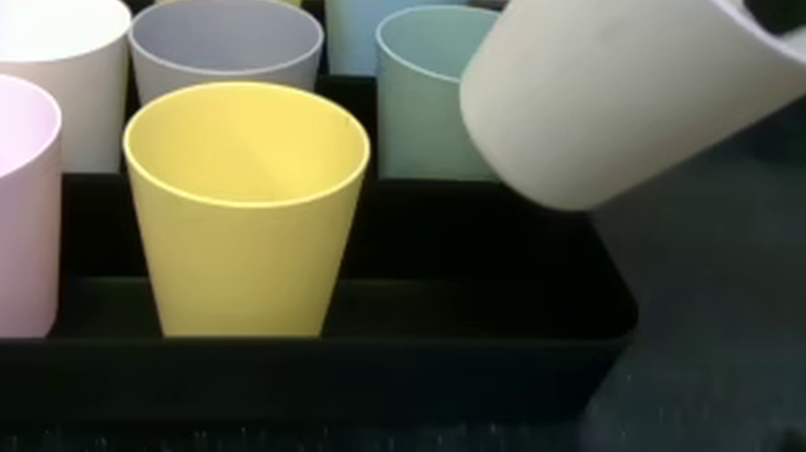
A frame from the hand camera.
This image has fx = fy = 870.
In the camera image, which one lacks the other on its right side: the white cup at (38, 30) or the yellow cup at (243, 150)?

The yellow cup.

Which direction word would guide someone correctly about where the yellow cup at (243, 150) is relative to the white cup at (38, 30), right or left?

Right.

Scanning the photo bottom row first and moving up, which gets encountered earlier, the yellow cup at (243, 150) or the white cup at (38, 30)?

The yellow cup.

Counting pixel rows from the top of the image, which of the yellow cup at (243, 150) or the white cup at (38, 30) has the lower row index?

The white cup.

